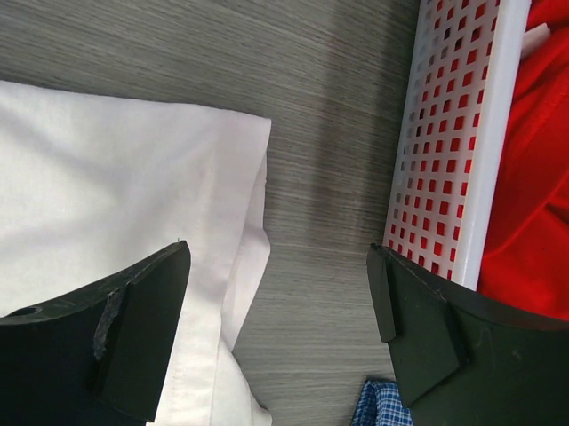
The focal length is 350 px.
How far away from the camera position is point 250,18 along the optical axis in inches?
7.81

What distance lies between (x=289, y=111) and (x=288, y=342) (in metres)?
0.155

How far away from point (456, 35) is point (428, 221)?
0.322 ft

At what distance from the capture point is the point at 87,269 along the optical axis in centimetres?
18.7

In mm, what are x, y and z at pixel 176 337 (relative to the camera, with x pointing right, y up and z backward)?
(-65, -75, -207)

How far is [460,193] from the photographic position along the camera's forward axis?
0.527ft

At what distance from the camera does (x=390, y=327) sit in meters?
0.125

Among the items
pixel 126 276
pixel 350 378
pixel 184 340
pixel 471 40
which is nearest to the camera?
pixel 126 276

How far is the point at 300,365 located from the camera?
0.812 feet

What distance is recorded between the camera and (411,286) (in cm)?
10.6

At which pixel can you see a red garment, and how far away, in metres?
[534,178], 0.154 metres

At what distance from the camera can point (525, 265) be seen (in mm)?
172

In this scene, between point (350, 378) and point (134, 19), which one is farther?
point (350, 378)

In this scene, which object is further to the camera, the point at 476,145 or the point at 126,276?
the point at 476,145

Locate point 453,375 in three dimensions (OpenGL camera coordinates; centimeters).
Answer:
(3.9, -3.8, -7.9)

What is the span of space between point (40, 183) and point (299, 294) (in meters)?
0.163

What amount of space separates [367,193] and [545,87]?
119mm

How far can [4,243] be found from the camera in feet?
0.560
